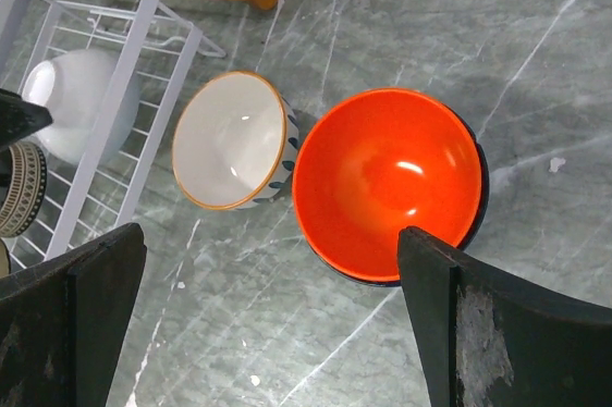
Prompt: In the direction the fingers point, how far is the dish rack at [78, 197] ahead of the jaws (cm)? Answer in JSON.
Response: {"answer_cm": 12.0}

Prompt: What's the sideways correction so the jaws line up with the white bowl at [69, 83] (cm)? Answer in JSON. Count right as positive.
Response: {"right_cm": -19.4}

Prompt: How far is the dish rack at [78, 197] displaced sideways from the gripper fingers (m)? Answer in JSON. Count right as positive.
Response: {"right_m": -0.161}

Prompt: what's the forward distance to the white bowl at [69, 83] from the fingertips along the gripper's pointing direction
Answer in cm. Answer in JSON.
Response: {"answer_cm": 22.9}

